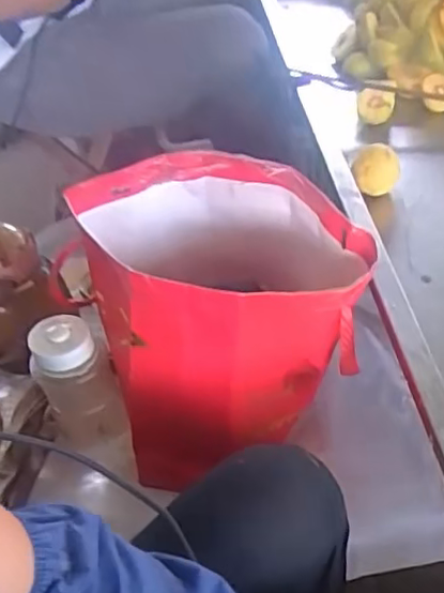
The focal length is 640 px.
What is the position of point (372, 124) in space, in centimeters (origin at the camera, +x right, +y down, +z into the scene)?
(22.6, -24.5, 99.9)

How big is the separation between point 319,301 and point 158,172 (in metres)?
0.231

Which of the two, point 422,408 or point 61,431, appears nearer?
point 422,408

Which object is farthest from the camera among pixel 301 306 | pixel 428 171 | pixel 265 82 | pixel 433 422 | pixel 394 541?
pixel 265 82

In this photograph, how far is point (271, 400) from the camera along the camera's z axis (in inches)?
26.11

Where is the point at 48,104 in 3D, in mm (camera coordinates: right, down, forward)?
(-268, -290, 1141)

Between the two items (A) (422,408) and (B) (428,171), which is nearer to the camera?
(A) (422,408)

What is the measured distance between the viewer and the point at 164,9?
1093mm

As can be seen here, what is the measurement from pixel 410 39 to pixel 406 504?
710 millimetres

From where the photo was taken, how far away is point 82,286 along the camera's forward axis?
2.855 feet

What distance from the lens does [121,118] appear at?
3.820 feet

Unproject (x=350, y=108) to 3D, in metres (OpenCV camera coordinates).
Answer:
(0.189, -0.261, 0.981)

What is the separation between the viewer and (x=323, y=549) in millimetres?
454

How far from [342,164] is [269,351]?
519 millimetres

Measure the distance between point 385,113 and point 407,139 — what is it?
0.063 meters

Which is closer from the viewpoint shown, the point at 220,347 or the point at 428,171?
the point at 220,347

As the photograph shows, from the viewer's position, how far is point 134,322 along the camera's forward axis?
57.9cm

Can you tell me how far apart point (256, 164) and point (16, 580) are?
47.2 cm

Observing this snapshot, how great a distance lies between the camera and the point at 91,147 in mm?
1413

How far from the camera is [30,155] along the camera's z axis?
62.49 inches

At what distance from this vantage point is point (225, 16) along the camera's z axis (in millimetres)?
1053

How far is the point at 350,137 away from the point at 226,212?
13.70 inches

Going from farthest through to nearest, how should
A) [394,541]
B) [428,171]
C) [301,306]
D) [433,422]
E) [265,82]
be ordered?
[265,82] → [428,171] → [394,541] → [301,306] → [433,422]
